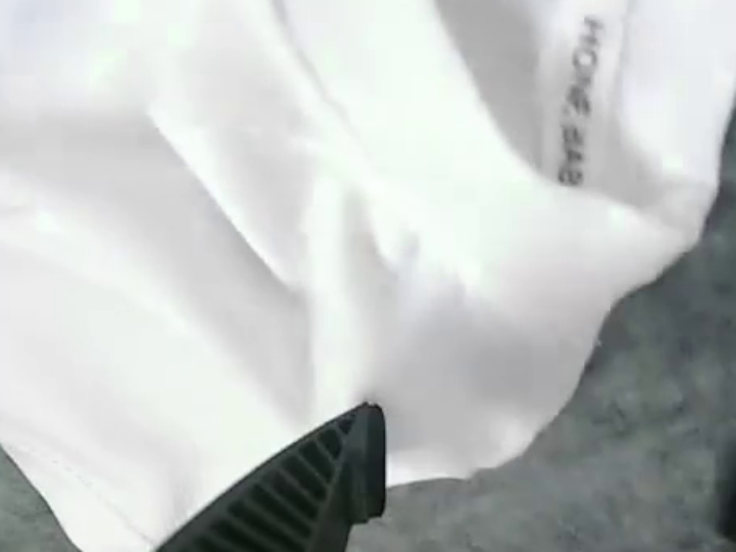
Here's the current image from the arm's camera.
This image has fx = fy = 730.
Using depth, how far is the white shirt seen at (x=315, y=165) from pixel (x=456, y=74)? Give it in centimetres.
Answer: The white shirt seen at (x=315, y=165) and pixel (x=456, y=74) sit about 2.7 cm from each other.
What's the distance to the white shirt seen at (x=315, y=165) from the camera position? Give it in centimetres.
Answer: The white shirt seen at (x=315, y=165) has a depth from the camera of 12.3 cm.
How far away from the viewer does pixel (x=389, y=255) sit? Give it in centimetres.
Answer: From the lens, pixel (x=389, y=255) is about 12.8 cm away.
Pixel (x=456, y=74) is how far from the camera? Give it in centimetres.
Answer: From the viewpoint of this photo, pixel (x=456, y=74) is 11.6 cm away.
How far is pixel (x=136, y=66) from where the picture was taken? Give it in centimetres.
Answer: The z-distance from the camera to pixel (x=136, y=66) is 12.7 cm.
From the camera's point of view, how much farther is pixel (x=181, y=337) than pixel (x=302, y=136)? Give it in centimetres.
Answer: Along the optical axis, pixel (x=181, y=337) is offset behind pixel (x=302, y=136) by 2.6 cm.
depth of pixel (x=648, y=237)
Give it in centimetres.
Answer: From the lens, pixel (x=648, y=237) is about 11.3 cm away.
